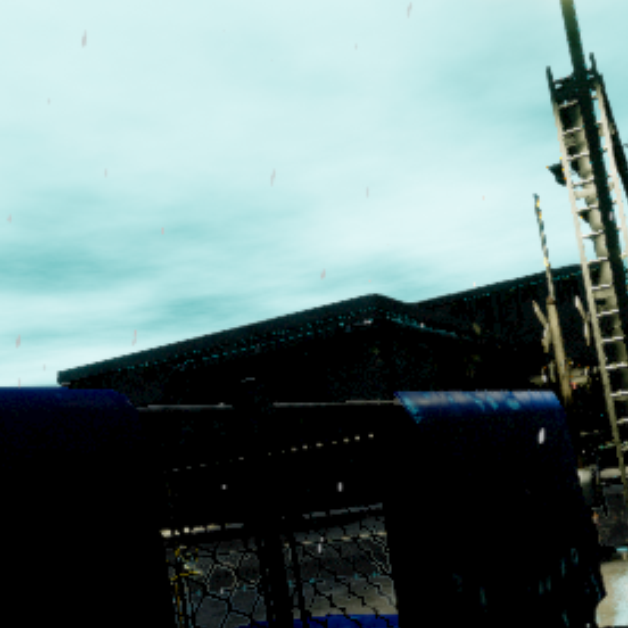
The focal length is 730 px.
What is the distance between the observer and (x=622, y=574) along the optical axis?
37.1 feet

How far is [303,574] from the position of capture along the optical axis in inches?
765

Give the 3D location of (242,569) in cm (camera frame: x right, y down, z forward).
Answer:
(-213, 811, 2264)

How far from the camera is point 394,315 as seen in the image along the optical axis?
134ft

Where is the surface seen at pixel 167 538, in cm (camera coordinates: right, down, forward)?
(-732, 1176, 3804)

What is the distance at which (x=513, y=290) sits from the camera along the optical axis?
65168 mm

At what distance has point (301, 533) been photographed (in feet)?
100

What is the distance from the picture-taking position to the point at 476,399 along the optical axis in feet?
14.4

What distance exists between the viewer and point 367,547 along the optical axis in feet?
73.8

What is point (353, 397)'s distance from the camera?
38.9 m

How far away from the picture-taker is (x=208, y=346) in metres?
42.5
